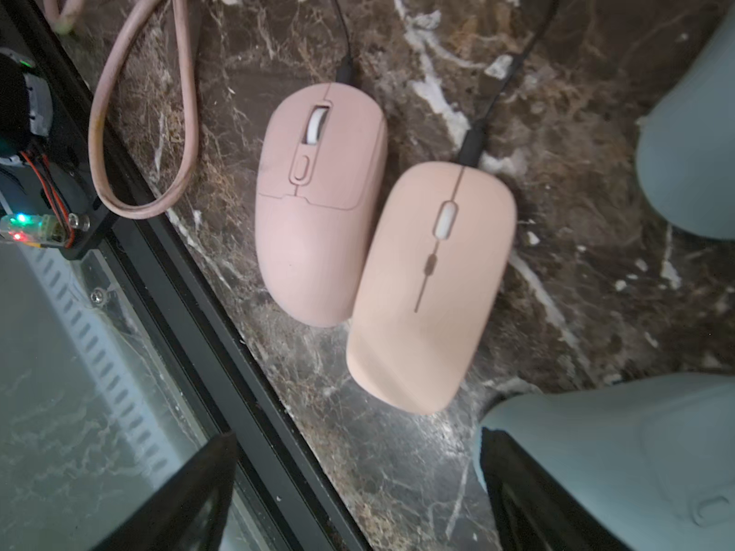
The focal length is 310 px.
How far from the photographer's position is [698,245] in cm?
12.5

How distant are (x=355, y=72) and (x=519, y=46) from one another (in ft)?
0.24

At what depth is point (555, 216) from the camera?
0.450 feet

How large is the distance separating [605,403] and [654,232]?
0.221 ft

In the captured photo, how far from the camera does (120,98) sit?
0.650 feet

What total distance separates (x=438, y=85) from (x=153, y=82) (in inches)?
6.96

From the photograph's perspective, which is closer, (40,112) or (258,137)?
(258,137)

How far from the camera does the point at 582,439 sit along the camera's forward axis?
11.6 centimetres

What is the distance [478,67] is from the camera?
0.14 m

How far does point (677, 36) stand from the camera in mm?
120

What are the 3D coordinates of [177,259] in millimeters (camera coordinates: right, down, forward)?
(-124, -10, 197)

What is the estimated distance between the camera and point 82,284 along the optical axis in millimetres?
218

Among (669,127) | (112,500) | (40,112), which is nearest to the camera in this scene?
(669,127)

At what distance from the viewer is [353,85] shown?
0.502 feet

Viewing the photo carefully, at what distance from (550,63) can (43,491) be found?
17.85 inches

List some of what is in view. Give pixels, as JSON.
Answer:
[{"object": "black cable", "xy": [474, 139]}]

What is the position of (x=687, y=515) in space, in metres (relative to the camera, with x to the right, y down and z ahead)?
(0.104, 0.073, 0.104)

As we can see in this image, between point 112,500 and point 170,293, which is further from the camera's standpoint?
point 112,500
